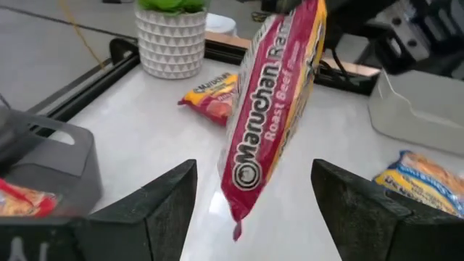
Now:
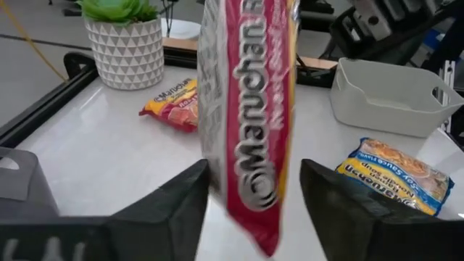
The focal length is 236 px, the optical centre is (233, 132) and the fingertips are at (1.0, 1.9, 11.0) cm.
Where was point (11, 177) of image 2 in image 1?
[66, 152]
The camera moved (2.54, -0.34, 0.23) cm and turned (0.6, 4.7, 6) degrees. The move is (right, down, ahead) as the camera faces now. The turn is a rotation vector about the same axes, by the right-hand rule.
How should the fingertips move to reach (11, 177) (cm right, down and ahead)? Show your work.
In image 1: (66, 152)
Lens distortion: small
Corrected for the turn = (66, 152) rotated by (-0.6, -4.7, -6) degrees = (38, 175)
Disparity in x = 38 - 11 = 27 px
Pixels from centre = 38 - 233 = -195 px
Depth = (focal length × move right - pixels from centre × move ahead) / disparity = (236 × 2.54 - (-195) × 0.23) / 27 = (599.44 - (-44.85)) / 27 = 644.29 / 27 = 23.9 cm
Right of the camera ≈ -22.9 cm
Down from the camera ≈ 4.7 cm
From the fingertips = (right, down, depth) - fingertips = (-22.9, 4.7, 23.9) - (1.0, 1.9, 11.0) = (-23.9, 2.8, 12.9) cm
Would closing now pinch that exact spot? no
